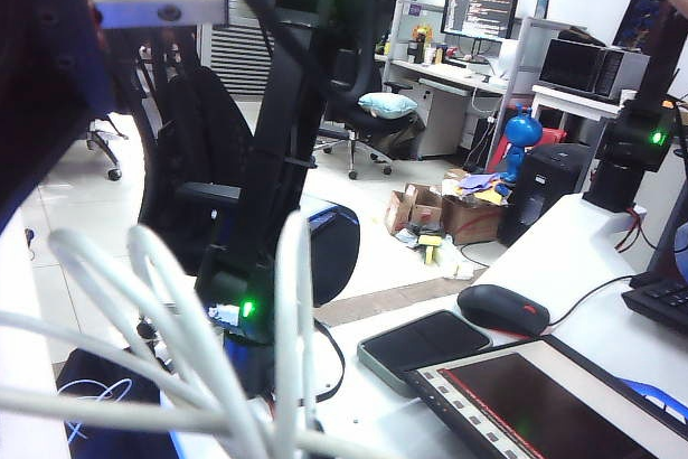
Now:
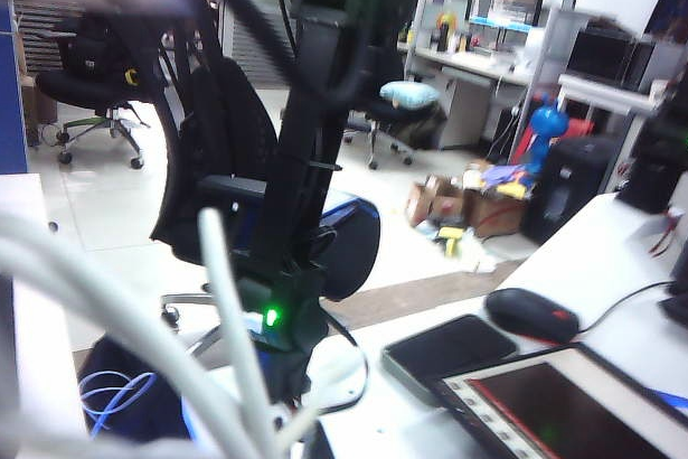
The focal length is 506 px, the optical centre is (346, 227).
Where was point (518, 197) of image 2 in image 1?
[495, 204]
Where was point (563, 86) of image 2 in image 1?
[536, 96]
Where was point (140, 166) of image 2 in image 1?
[118, 177]
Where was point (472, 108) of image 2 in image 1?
[449, 117]
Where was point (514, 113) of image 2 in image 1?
[489, 123]
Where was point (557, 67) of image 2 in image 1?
[530, 77]
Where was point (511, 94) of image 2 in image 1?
[487, 104]
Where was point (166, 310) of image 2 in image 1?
[144, 321]
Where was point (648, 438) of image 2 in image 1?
[612, 421]
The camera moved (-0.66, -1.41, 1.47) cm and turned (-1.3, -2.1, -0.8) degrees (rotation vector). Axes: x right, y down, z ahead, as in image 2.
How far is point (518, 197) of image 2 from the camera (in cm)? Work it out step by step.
In image 1: (495, 204)
Lens distortion: small
Corrected for the turn = (495, 204) rotated by (1.3, 2.1, 0.8) degrees = (516, 194)
Disparity in y = 194 - 197 = -3 px, too small to triangulate
Estimated depth ≈ 261.5 cm
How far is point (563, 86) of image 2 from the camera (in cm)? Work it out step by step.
In image 1: (536, 96)
Lens distortion: small
Corrected for the turn = (536, 96) rotated by (1.3, 2.1, 0.8) degrees = (561, 84)
Disparity in x = 561 - 563 = -2 px, too small to triangulate
Estimated depth ≈ 294.3 cm
